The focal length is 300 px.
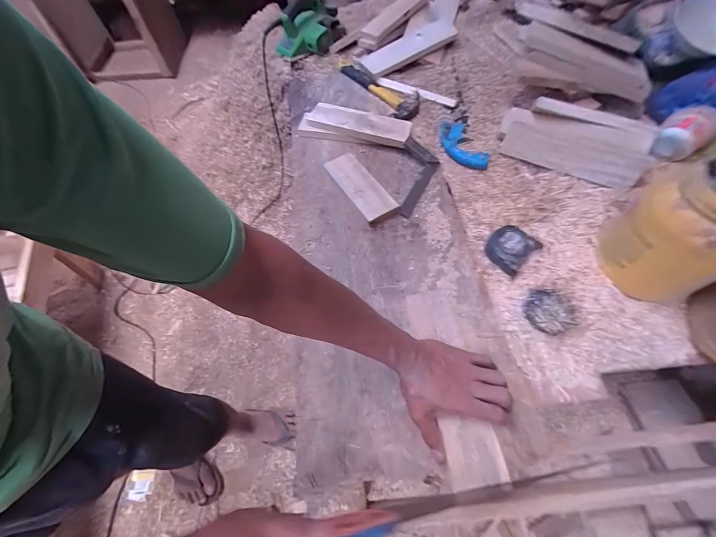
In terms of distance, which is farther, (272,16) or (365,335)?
(272,16)

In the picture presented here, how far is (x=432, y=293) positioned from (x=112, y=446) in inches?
23.87

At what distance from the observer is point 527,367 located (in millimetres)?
502

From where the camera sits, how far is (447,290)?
550 mm

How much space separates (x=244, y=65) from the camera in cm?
112.0

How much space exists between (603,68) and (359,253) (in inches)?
26.04

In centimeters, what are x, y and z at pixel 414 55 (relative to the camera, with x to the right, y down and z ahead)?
(16.3, -60.8, 86.4)

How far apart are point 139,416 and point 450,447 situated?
0.55m

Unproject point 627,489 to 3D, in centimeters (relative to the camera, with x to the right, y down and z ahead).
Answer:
(38.2, 31.3, 42.7)

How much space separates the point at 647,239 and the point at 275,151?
4.076ft

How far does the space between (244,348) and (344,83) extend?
105.4 cm

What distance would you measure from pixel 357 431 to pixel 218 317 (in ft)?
3.51

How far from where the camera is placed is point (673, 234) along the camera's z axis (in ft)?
1.37

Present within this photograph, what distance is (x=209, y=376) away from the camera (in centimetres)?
121.9

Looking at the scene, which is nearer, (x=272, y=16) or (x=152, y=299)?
(x=272, y=16)

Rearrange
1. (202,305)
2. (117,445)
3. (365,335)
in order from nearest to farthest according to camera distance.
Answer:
(365,335) < (117,445) < (202,305)

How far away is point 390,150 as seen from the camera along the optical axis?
74.2 centimetres

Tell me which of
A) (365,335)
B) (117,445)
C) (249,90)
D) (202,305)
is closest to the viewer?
(365,335)

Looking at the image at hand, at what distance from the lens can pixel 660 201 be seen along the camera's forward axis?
0.42 meters

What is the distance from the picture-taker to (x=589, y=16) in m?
0.77

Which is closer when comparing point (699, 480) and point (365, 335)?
point (365, 335)

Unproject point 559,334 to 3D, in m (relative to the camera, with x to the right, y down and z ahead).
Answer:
(0.349, 0.114, 0.523)

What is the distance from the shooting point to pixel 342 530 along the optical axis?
11.57 inches
